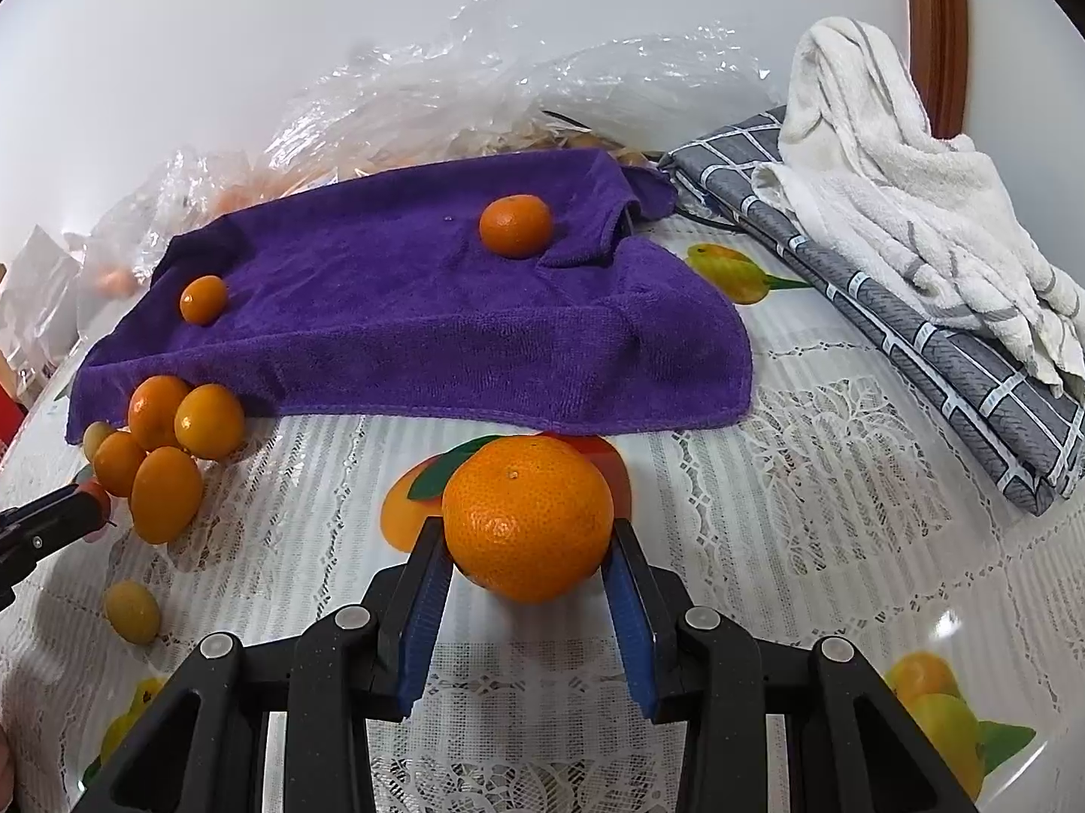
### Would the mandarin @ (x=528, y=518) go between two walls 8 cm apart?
Yes

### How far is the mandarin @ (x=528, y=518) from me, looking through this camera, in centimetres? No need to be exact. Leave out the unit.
10

